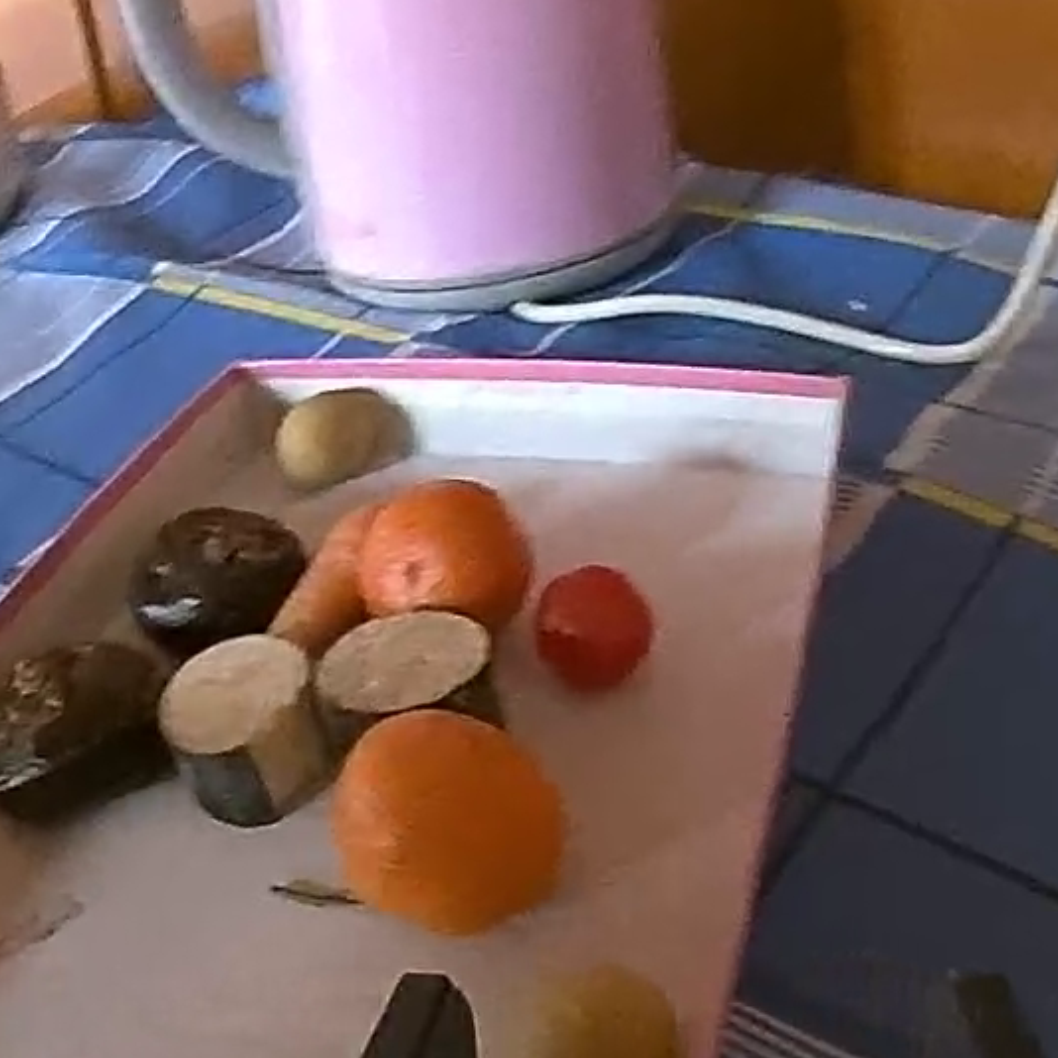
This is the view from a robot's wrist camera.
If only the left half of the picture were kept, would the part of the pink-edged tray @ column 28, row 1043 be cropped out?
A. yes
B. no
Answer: B
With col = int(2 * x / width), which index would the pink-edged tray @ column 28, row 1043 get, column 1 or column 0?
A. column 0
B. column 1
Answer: A
